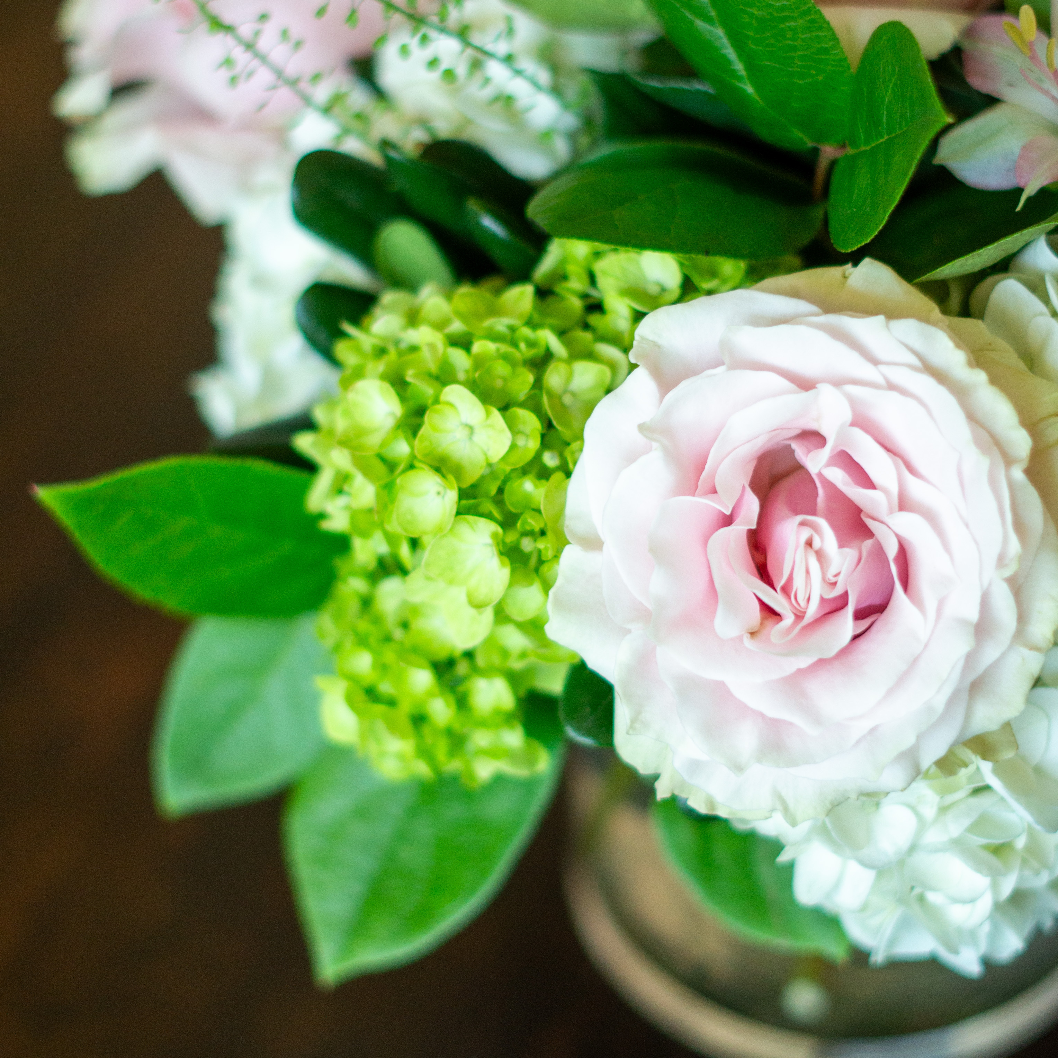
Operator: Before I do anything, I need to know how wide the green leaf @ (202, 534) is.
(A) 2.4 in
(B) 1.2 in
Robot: (B) 1.2 in
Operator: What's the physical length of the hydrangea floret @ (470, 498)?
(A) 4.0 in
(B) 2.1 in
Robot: (A) 4.0 in
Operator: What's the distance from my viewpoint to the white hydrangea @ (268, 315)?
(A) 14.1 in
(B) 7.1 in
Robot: (A) 14.1 in
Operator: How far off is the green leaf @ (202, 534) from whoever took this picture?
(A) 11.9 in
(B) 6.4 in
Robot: (A) 11.9 in
